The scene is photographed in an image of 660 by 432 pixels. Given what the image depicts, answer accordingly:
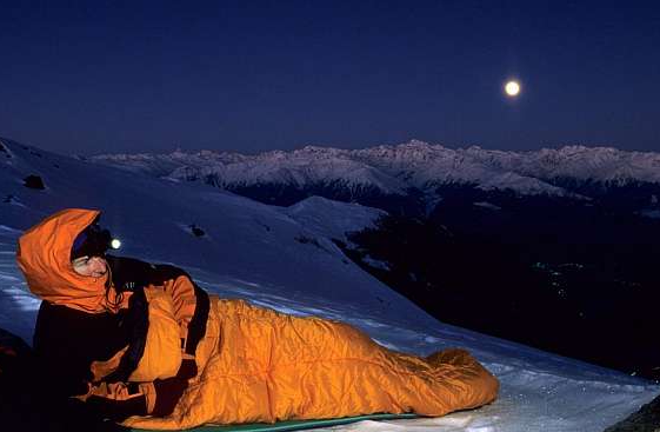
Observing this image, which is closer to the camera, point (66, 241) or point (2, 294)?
point (66, 241)

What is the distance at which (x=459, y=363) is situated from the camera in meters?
4.73

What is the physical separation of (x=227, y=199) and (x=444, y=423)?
43527 mm

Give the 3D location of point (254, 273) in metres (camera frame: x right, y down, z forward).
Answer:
(-3.83, 2.93, 26.72)

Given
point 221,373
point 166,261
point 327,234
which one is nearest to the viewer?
point 221,373

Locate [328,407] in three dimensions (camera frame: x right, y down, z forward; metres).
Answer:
(-0.01, 1.43, 3.95)

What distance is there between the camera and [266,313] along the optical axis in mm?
4122

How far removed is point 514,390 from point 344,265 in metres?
36.5

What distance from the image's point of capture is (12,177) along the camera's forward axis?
2699 centimetres

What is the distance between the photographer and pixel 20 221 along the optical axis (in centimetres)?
1963

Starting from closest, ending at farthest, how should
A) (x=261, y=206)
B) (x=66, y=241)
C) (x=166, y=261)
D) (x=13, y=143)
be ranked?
1. (x=66, y=241)
2. (x=166, y=261)
3. (x=13, y=143)
4. (x=261, y=206)

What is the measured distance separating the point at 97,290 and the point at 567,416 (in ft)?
11.8

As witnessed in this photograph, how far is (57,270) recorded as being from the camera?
10.4 ft

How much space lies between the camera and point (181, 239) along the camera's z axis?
29021mm

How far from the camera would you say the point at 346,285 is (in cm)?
3645

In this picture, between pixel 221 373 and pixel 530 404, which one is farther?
pixel 530 404

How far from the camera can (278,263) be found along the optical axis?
33761mm

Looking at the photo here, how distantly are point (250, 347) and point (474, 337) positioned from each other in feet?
43.6

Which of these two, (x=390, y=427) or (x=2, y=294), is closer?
(x=390, y=427)

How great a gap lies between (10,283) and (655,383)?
775 centimetres

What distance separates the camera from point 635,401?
4194 mm

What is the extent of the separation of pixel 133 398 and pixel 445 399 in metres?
2.33

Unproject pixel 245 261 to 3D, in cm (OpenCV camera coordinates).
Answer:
(-493, 267, 3052)
